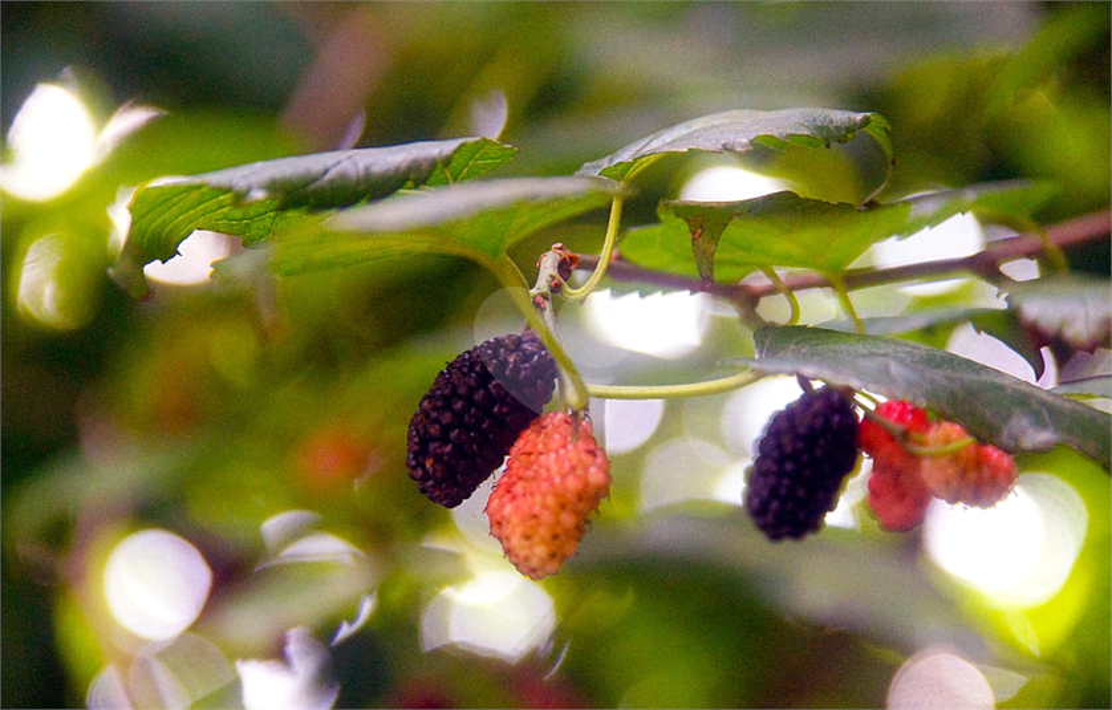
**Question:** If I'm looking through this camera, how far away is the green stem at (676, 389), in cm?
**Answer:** 14.6 cm, roughly.

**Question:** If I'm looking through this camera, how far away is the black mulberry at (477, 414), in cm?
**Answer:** 14.9 cm, roughly.

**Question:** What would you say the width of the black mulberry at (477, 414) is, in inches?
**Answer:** Something like 0.5 in.

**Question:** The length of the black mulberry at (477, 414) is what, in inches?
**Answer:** It's about 0.9 in long.

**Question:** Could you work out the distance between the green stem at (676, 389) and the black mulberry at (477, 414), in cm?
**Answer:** roughly 2.4 cm

